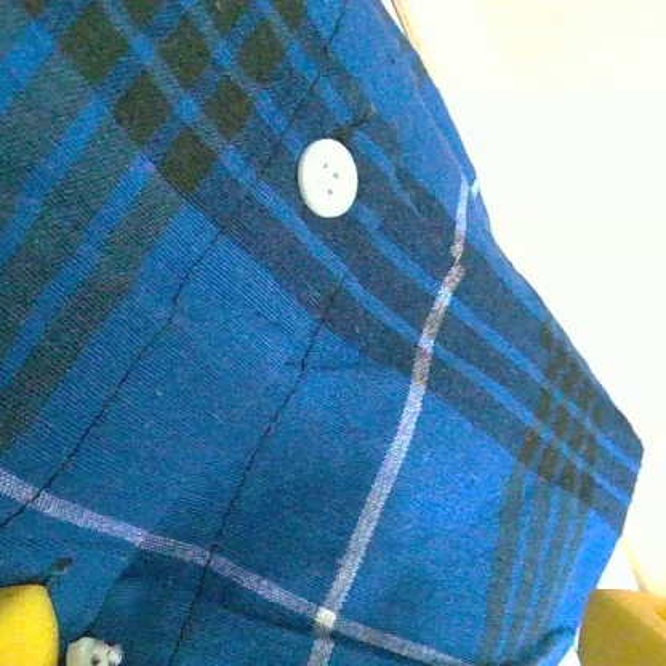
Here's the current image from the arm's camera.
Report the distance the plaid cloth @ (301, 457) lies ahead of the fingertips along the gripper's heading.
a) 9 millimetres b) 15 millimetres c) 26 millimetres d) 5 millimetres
c) 26 millimetres

